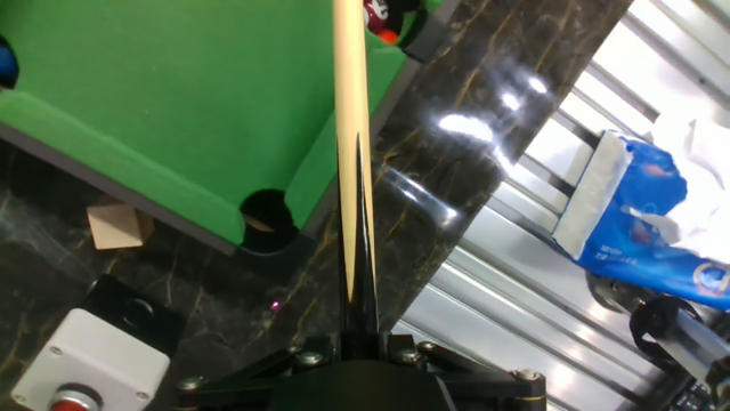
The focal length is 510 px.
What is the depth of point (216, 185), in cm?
31.1
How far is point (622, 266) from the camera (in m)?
0.38
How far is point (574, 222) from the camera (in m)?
0.39
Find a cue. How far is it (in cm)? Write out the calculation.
Pixel: (358, 300)
Edge pixels: (337, 167), (369, 166)
Size in pixels = sqrt((369 - 337)^2 + (167 - 166)^2) = 32 px
Real size: about 1.0 cm
Distance = focal length * real size / size in pixels = 510 * 1.0 / 32 = 15.9 cm
